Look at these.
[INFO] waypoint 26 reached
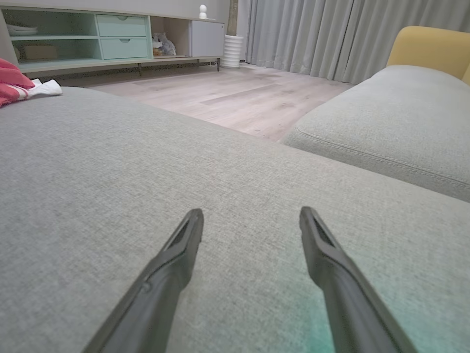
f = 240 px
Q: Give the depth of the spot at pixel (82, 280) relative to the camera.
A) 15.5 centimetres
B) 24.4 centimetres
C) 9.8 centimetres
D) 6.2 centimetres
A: C
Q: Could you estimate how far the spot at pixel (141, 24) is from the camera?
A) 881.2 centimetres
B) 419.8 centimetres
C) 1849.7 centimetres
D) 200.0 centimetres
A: D
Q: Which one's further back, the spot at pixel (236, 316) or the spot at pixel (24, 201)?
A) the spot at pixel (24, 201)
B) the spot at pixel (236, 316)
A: A
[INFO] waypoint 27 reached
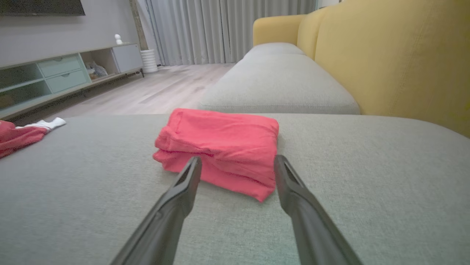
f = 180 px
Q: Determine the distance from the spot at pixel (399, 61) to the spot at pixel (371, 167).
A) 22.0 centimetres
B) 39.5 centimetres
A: B
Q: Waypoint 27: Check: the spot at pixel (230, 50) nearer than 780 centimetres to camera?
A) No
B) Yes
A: B
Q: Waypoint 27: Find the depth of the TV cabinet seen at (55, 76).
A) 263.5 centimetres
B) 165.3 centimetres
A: B
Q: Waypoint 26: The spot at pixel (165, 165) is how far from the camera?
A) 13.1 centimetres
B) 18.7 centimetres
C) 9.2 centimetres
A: B
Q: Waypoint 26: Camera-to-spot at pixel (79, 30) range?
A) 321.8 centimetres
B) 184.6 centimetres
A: B
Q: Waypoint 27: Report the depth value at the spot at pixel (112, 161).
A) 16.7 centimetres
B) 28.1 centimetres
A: B
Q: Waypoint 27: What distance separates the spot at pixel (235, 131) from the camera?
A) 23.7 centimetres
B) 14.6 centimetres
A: A
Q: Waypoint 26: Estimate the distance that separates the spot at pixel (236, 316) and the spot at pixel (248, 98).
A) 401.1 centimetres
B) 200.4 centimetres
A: B
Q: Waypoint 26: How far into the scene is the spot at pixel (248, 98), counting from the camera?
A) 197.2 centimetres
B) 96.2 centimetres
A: A
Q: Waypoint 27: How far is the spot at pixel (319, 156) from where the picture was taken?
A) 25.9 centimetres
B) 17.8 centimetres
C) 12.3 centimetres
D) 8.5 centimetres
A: A
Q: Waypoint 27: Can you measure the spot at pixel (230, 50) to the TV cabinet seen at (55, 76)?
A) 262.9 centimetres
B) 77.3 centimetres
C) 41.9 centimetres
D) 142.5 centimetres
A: A
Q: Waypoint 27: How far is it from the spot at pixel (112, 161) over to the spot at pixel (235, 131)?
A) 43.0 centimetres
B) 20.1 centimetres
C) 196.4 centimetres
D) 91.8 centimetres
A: B
